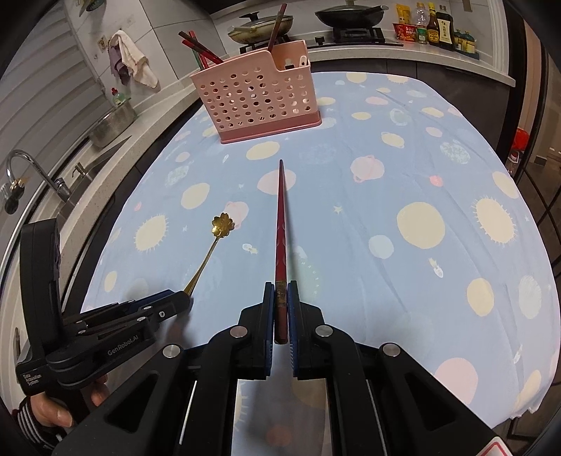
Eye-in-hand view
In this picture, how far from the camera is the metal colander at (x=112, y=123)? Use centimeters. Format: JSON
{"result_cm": 59.0}
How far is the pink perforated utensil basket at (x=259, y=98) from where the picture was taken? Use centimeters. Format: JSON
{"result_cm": 28.4}
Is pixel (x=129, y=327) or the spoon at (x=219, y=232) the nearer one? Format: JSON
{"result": "pixel (x=129, y=327)"}
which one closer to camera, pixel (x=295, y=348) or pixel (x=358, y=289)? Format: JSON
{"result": "pixel (x=295, y=348)"}
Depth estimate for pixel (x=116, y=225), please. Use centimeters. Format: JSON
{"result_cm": 32.4}
